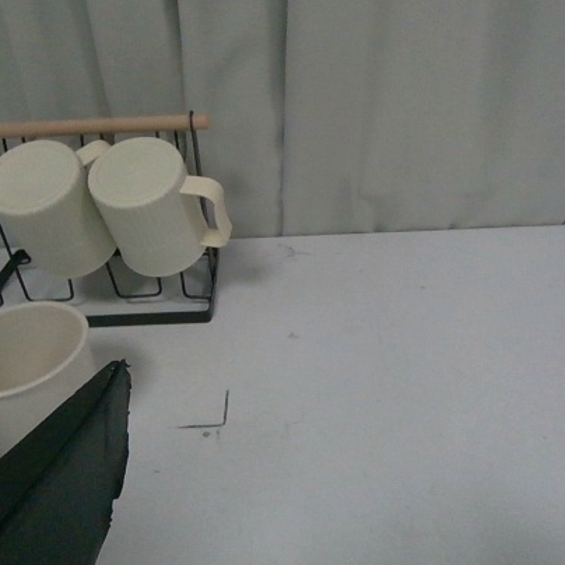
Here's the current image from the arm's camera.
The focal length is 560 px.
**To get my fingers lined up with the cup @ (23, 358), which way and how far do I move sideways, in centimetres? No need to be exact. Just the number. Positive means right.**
-21

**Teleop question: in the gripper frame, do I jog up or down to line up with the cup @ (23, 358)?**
down

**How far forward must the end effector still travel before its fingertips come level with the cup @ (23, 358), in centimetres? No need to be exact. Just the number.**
24

